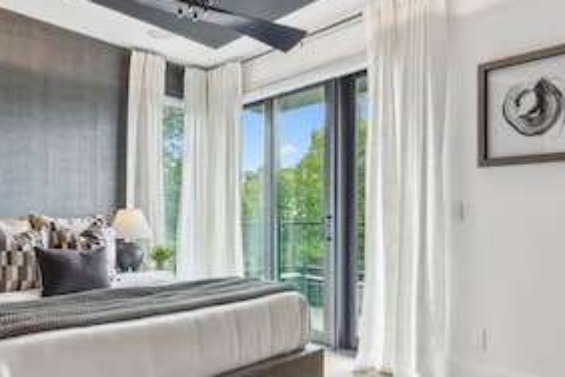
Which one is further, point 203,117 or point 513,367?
point 203,117

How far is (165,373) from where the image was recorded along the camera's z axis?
6.98 ft

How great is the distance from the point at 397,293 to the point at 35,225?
8.04 feet

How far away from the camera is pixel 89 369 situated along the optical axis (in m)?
1.84

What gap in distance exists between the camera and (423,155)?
143 inches

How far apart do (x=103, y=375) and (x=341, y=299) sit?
2.82 meters

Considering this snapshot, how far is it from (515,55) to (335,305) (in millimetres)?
2235

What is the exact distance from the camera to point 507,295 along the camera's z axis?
11.0 ft

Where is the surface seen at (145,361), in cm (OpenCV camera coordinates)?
(-57, 71, 205)

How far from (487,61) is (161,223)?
2899 mm

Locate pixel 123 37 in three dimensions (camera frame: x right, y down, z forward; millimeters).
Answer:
(-1398, -1290, 4476)

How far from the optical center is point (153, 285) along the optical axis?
2814mm

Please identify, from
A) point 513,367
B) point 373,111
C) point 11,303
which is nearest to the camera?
point 11,303

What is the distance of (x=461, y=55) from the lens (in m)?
3.64

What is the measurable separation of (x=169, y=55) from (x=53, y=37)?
3.78 ft

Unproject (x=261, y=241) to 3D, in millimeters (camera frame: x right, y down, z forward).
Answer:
(-240, 522, 5061)

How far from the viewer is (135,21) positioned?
4.20m

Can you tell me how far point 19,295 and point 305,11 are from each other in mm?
2841

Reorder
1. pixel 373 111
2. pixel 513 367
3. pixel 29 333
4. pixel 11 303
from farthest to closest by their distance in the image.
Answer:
pixel 373 111, pixel 513 367, pixel 11 303, pixel 29 333

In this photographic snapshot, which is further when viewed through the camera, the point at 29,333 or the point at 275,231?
the point at 275,231

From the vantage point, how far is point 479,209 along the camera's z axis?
3489 millimetres

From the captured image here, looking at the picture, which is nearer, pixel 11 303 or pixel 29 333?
pixel 29 333

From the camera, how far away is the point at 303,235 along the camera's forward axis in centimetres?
478
